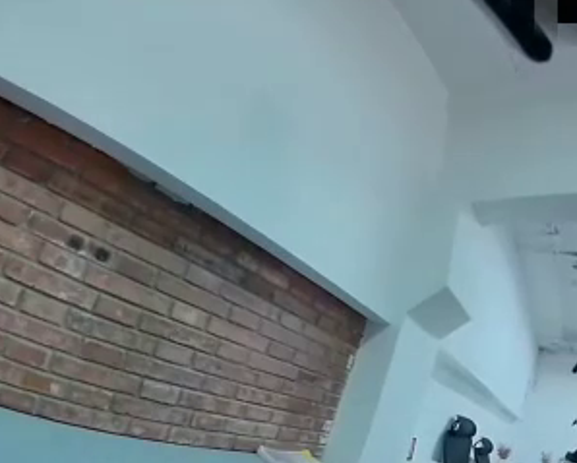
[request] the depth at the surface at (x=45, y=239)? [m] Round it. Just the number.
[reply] 0.60
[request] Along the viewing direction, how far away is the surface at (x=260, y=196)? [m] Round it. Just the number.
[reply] 0.83
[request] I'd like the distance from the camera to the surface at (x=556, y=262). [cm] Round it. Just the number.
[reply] 248
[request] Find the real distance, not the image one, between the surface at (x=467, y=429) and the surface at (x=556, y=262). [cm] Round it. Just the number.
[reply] 206
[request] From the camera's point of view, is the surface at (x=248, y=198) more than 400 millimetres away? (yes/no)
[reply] yes
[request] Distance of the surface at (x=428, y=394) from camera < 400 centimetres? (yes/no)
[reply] yes
